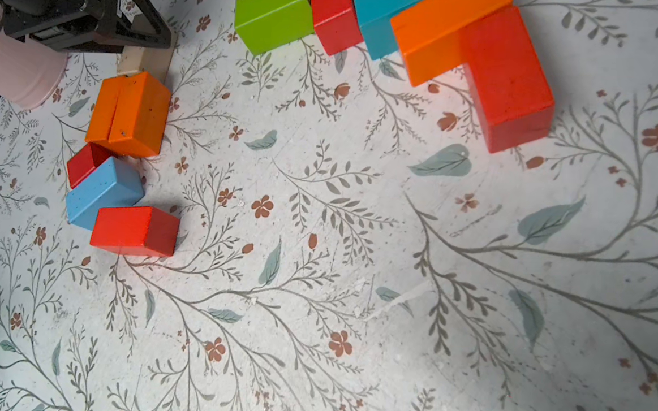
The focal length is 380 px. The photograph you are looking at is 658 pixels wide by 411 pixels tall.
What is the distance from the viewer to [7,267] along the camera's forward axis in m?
0.36

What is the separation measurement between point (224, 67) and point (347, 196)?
168 millimetres

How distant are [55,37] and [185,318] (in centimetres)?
22.2

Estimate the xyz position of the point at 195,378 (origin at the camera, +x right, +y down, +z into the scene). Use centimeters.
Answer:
(-8.9, 10.7, 23.9)

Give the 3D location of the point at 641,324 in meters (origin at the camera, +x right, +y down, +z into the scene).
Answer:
(0.135, 0.049, 0.169)

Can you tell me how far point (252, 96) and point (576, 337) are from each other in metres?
0.26

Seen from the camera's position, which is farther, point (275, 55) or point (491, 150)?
point (275, 55)

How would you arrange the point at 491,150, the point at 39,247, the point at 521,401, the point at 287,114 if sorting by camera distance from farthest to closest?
the point at 39,247 → the point at 287,114 → the point at 491,150 → the point at 521,401

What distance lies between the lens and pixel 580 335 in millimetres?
175

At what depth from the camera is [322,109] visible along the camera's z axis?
0.906 feet

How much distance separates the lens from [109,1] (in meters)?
0.28

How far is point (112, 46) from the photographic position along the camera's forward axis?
33.5 centimetres

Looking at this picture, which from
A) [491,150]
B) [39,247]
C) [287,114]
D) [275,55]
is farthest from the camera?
[39,247]

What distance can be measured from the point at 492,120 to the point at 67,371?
0.34 m

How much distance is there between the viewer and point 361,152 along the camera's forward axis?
0.826 ft

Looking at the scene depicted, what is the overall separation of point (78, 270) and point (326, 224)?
0.23m

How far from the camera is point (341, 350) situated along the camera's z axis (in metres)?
0.21

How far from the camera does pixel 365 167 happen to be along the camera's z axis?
247 mm

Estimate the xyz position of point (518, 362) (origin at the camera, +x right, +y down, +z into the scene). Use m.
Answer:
(0.089, 0.070, 0.179)

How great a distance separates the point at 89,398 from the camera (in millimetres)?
266

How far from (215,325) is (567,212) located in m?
0.21

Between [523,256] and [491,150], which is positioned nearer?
[523,256]

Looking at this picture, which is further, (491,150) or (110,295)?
(110,295)
